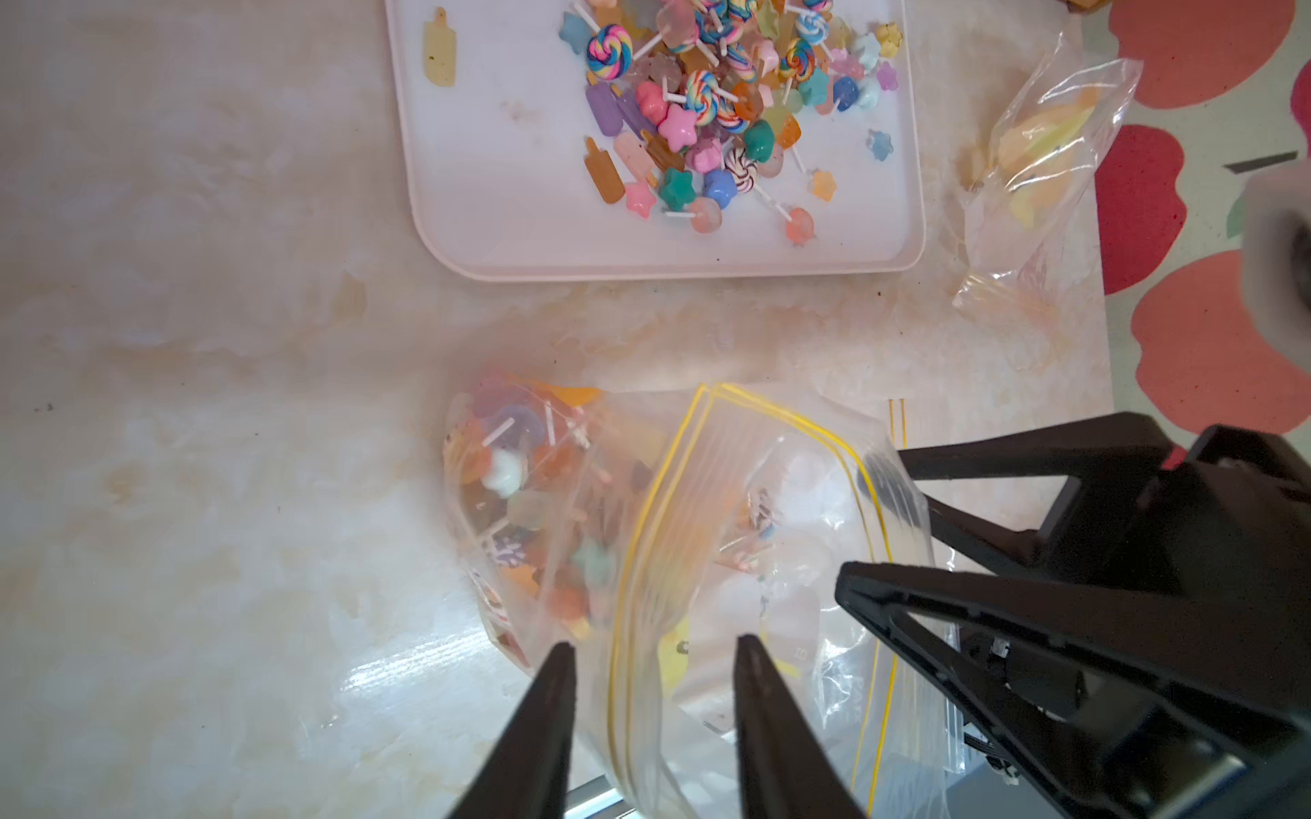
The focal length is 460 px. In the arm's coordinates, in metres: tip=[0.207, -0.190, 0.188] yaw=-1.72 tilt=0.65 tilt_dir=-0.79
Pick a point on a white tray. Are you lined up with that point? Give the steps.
White tray: pixel (512, 214)
Spot straight below the gripper: (515, 509)
Error right in the picture ≈ -0.003 m
Error up in the picture ≈ 0.154 m
Picture right, in the arm's axes = (cos(yaw), sin(yaw)) = (cos(-1.72), sin(-1.72)) = (-0.149, -0.989)
Picture up, in the arm's axes = (-sin(yaw), cos(yaw)) = (0.989, -0.149)
Move = error right × picture right + error up × picture up = -0.003 × (-0.149, -0.989) + 0.154 × (0.989, -0.149) = (0.153, -0.020) m
Goal = tip + move = (0.207, -0.190) + (0.153, -0.020) = (0.360, -0.210) m
Length of the move = √(0.153² + (-0.020)²) = 0.154 m
Lined up (within 0.02 m)? 0.154 ≥ 0.02, so no
